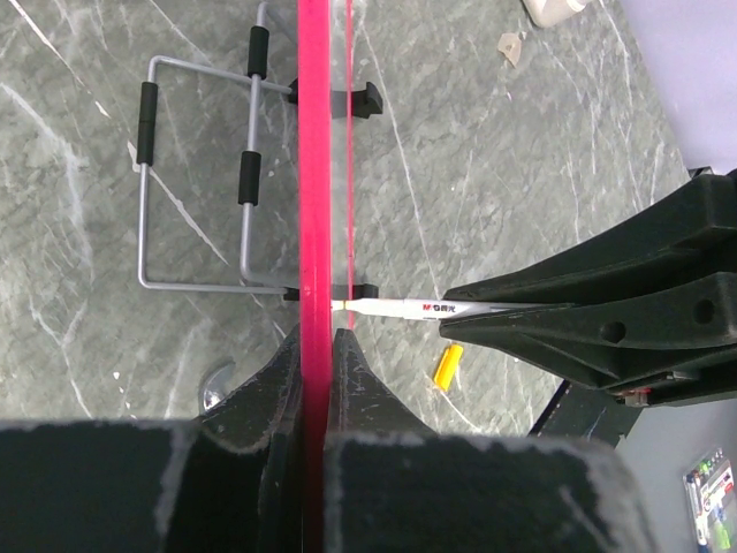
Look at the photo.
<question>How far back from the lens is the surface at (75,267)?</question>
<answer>around 29.2 cm</answer>
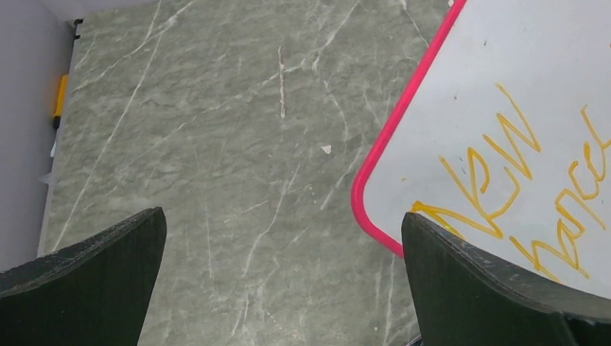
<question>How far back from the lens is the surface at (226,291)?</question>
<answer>around 40.4 cm</answer>
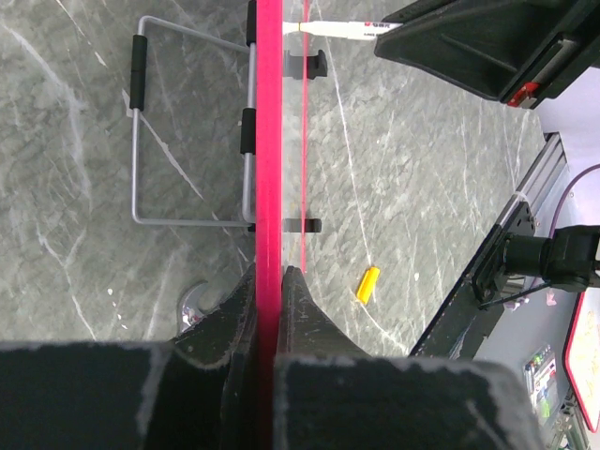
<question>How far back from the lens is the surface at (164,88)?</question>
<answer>around 31.3 cm</answer>
